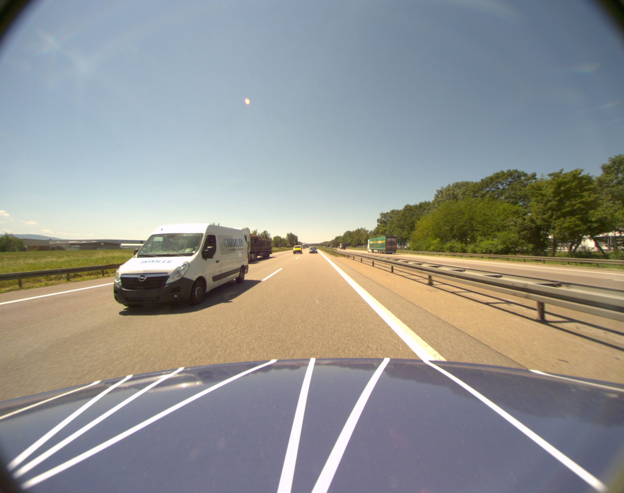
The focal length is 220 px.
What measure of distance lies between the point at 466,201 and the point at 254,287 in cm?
4803

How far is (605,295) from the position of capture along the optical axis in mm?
7271

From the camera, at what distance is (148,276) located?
557 cm

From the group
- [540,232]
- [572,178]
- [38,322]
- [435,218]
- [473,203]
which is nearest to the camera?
[38,322]

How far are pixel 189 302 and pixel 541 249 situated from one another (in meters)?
36.7

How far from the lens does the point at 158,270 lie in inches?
224

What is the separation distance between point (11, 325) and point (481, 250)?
41792mm

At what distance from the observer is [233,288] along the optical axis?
9.18 meters

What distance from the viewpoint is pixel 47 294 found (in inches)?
366

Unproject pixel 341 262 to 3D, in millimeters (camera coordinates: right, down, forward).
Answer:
(2750, 1295, 21738)

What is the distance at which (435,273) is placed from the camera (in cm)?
702

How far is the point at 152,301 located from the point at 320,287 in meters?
5.46

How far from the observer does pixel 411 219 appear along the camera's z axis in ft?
251

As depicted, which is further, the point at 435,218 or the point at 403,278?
the point at 435,218

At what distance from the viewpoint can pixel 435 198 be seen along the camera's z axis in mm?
64714

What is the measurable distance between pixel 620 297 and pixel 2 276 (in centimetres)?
2649

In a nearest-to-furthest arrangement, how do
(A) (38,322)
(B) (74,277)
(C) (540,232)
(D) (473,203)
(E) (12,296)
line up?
(A) (38,322) → (E) (12,296) → (B) (74,277) → (C) (540,232) → (D) (473,203)

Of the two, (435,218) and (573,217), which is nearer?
(573,217)

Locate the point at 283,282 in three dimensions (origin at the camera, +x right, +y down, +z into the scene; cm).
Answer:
(-136, 158, 1015)

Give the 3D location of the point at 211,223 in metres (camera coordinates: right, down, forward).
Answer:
(-18.75, -4.72, 40.28)

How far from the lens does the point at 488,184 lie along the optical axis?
45355 millimetres

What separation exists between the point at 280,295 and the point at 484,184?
5748 centimetres

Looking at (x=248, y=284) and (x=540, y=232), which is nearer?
(x=248, y=284)
